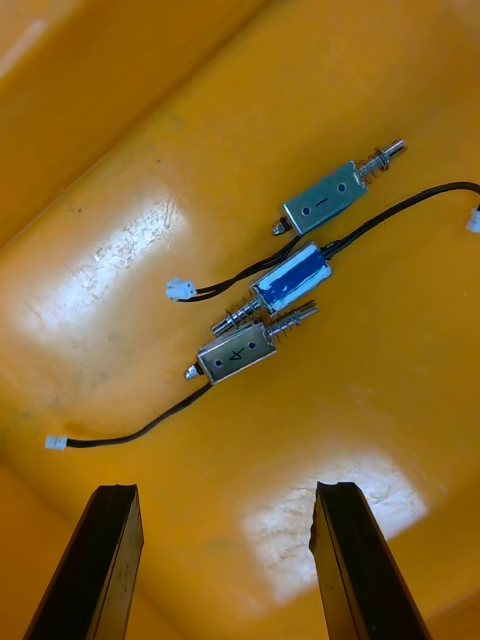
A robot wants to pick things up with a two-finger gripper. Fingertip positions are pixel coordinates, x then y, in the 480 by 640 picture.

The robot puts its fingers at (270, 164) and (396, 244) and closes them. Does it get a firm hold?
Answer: Yes

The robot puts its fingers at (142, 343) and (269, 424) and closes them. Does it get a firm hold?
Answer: No

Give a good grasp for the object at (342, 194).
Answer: [[216, 218], [376, 310]]

